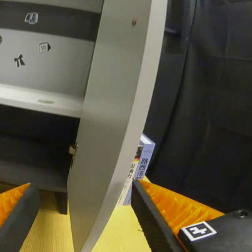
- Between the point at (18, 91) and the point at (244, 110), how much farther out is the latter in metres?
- approximately 0.376 m
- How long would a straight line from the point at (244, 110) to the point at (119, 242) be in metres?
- approximately 0.786 m
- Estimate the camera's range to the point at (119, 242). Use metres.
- approximately 0.515 m
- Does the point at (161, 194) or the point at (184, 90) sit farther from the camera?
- the point at (184, 90)
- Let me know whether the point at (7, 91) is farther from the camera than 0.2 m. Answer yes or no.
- yes
